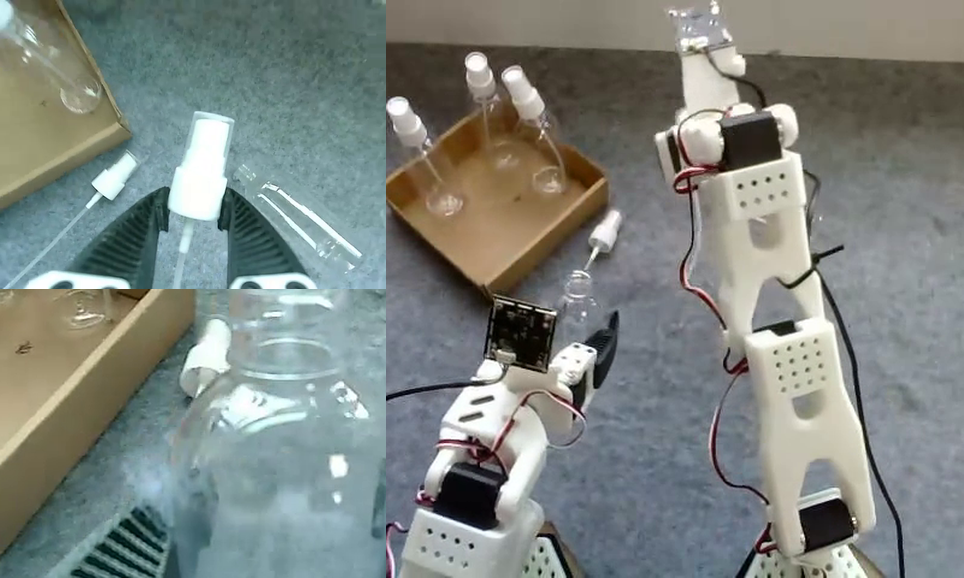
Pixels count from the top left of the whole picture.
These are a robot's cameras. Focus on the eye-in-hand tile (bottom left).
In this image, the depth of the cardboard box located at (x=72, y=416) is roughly 22 centimeters.
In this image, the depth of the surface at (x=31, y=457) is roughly 20 centimeters.
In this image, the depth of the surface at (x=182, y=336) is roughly 28 centimeters.
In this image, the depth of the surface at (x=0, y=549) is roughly 21 centimeters.
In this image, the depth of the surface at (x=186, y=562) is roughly 12 centimeters.
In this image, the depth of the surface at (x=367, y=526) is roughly 11 centimeters.
